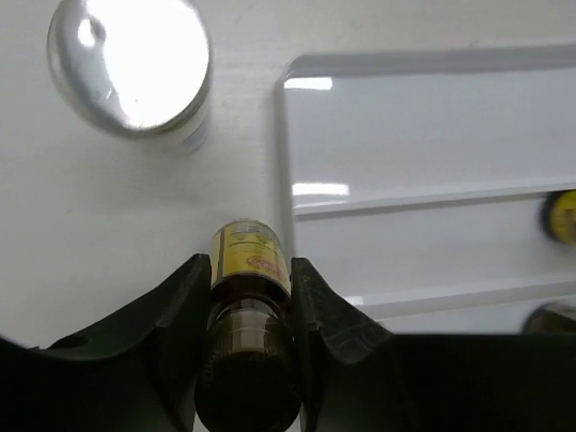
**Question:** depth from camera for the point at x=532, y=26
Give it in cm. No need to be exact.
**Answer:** From the viewpoint of this photo, the point at x=532, y=26 is 34 centimetres away.

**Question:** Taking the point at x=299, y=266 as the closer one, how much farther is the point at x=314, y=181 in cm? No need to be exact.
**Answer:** The front-to-back separation from the point at x=299, y=266 back to the point at x=314, y=181 is 18 centimetres.

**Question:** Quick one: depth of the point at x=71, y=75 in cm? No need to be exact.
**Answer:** The scene depth at the point at x=71, y=75 is 14 centimetres.

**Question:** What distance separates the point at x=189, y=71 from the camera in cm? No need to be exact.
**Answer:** The depth of the point at x=189, y=71 is 15 centimetres.

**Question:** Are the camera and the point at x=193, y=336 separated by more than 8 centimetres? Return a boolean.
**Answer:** True

